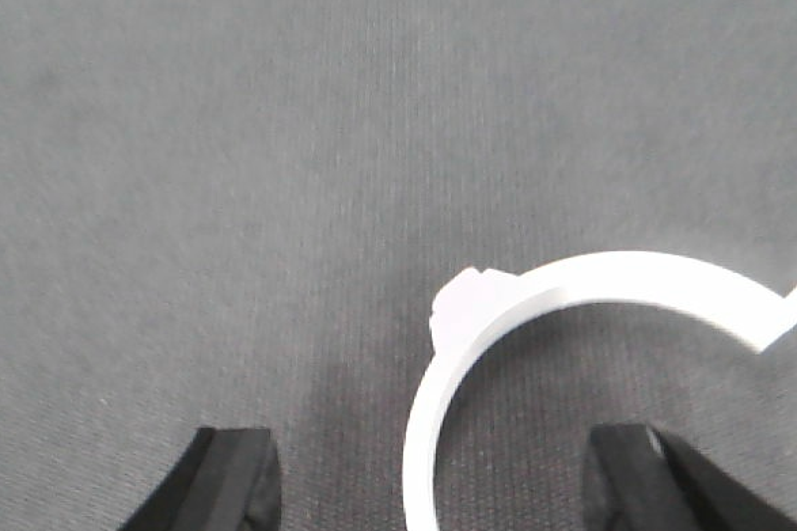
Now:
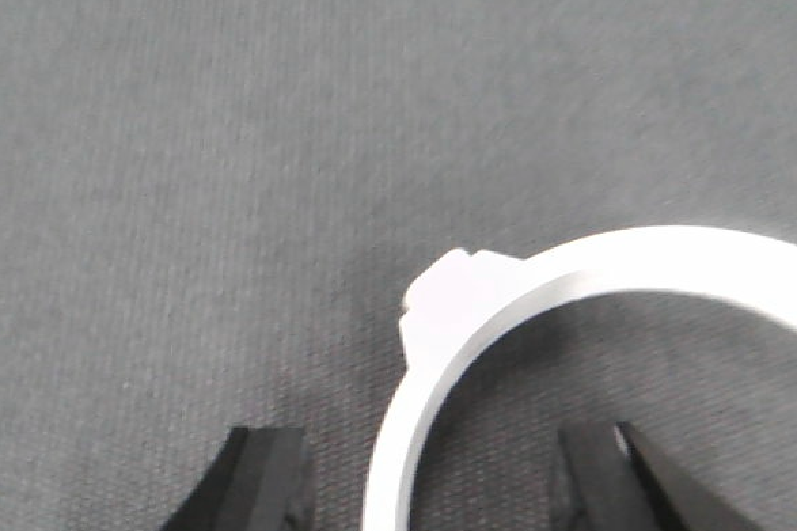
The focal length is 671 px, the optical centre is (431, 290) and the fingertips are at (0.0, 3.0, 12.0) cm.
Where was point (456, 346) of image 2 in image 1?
[469, 342]
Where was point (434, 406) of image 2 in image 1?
[452, 387]
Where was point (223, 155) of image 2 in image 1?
[295, 199]
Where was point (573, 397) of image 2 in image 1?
[558, 378]
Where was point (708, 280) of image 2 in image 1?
[658, 293]
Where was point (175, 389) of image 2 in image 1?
[262, 371]
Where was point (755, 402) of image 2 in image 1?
[691, 382]
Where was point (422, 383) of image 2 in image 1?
[442, 370]
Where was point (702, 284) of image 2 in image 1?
[653, 296]
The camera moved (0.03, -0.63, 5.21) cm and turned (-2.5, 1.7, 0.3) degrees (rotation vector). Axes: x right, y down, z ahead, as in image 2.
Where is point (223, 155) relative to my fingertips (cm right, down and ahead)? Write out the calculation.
In image 1: (295, 199)
Lens distortion: small
With the camera's turn undone = (295, 199) rotated by (2.5, -1.7, -0.3) degrees = (273, 169)
Parallax in x = 273 - 223 = 50 px
Pixels from centre = 273 - 431 = -158 px
Depth = (focal length * move right - pixels from centre * move ahead) / parallax = (671 * 0.03 - (-158) * 5.21) / 50 = (20.13 - (-823.18)) / 50 = 843.31 / 50 = 16.9 cm
Right of the camera = (x - centre x) * depth / focal length = (223 - 431) * 16.9 / 671 = -5.2 cm
Down from the camera = (y - centre y) * depth / focal length = (155 - 290) * 16.9 / 671 = -3.4 cm
From the fingertips = (right, down, depth) - fingertips = (-5.2, -3.4, 16.9) - (0.0, 3.0, 12.0) = (-5.2, -6.4, 4.9) cm
Is that point where the fingertips would close? no
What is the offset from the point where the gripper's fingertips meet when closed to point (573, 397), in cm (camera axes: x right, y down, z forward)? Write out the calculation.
In image 1: (558, 378)
Lens distortion: small
With the camera's turn undone = (558, 378) rotated by (2.5, -1.7, -0.3) degrees = (537, 347)
Parallax in y = 347 - 397 = -50 px
Pixels from centre = 347 - 290 = 57 px
Depth = (focal length * move down - pixels from centre * move ahead) / parallax = (671 * (-0.63) - 57 * 5.21) / (-50) = (-422.73 - 296.97) / (-50) = -719.7 / (-50) = 14.4 cm
Right of the camera = (x - centre x) * depth / focal length = (573 - 431) * 14.4 / 671 = 3.0 cm
Down from the camera = (y - centre y) * depth / focal length = (397 - 290) * 14.4 / 671 = 2.3 cm
From the fingertips = (right, down, depth) - fingertips = (3.0, 2.3, 14.4) - (0.0, 3.0, 12.0) = (3.0, -0.7, 2.4) cm
Is that point where the fingertips would close? no
